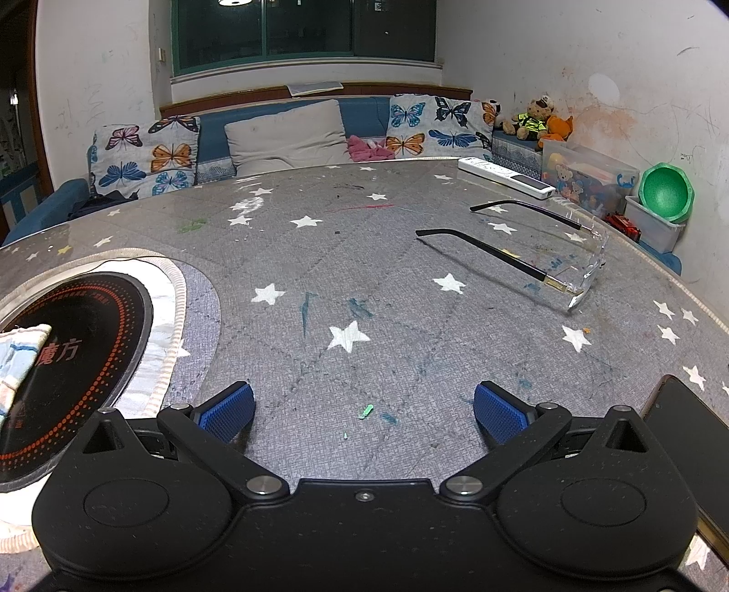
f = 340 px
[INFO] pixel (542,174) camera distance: 1.39 metres.
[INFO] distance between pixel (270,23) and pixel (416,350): 2.77 metres.
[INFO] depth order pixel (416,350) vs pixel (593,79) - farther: Pixel (593,79).
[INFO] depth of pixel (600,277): 0.26 metres.
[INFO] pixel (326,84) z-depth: 1.79 metres.
